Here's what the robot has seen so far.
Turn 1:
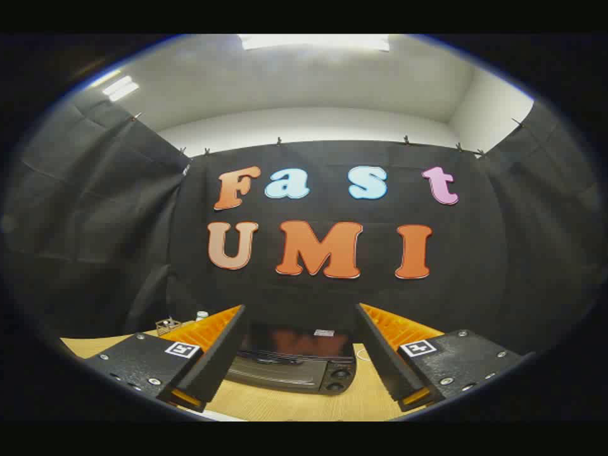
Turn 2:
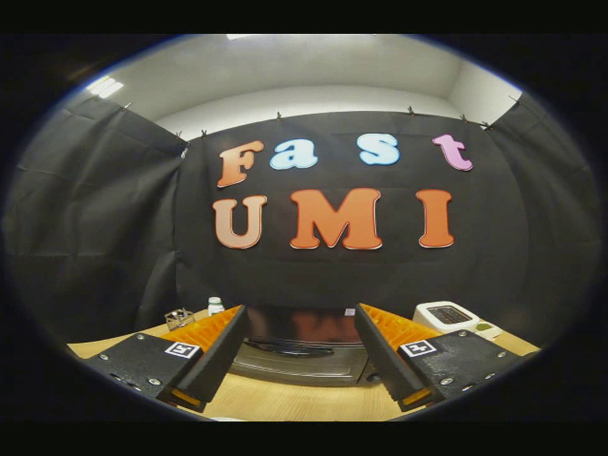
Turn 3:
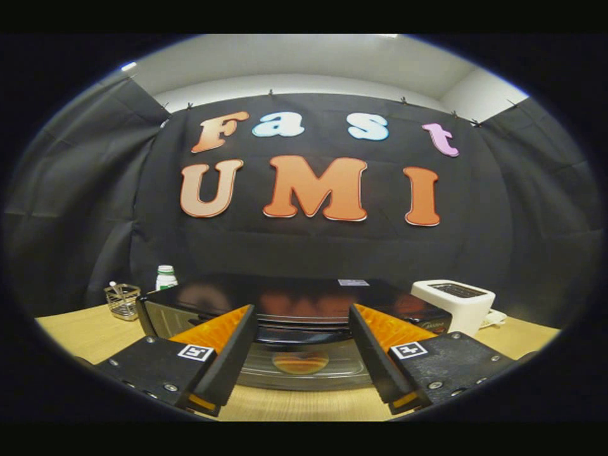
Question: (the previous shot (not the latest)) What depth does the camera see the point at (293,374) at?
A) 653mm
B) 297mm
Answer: B) 297mm

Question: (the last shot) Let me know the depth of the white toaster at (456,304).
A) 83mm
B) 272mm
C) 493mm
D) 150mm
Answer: B) 272mm

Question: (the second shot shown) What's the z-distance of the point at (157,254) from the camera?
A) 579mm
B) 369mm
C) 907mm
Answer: C) 907mm

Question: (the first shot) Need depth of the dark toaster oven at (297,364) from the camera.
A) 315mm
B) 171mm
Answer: A) 315mm

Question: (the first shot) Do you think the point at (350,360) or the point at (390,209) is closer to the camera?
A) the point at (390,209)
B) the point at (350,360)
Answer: B) the point at (350,360)

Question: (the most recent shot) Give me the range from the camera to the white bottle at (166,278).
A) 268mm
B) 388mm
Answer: B) 388mm

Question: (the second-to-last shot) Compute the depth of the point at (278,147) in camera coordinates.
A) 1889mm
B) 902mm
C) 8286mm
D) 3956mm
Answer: B) 902mm

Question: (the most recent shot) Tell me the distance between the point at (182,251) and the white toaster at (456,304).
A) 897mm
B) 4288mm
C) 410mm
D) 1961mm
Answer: A) 897mm

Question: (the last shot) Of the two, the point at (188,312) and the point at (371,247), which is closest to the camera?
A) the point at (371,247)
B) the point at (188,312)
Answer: B) the point at (188,312)

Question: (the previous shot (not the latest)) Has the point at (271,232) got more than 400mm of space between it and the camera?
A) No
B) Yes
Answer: B) Yes

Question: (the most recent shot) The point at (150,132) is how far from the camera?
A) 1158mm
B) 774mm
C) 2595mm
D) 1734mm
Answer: B) 774mm

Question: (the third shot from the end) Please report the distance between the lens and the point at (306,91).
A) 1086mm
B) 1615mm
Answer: B) 1615mm

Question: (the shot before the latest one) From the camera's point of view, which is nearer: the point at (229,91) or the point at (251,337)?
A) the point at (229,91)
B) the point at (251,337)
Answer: B) the point at (251,337)

